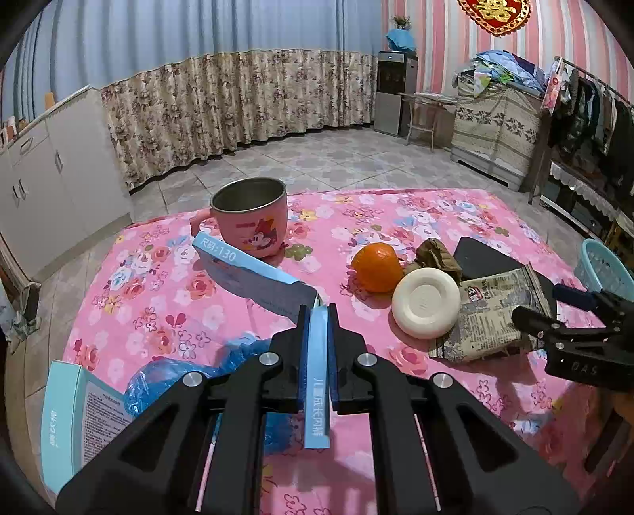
- what is distance between pixel (133,341) and pixel (491,152)
(Unit: millimeters)
- 2345mm
- What's the depth to pixel (312,266)? (Unit: millimeters)
- 253mm
- What's the distance from my viewpoint to pixel (339,218)? (Unit: millimeters)
- 316mm
- Let me check the distance from pixel (429,123) to pixel (343,452). (Unit: millimeters)
- 2875mm
- Find the depth of pixel (491,152). (Unit: millimeters)
- 1558mm
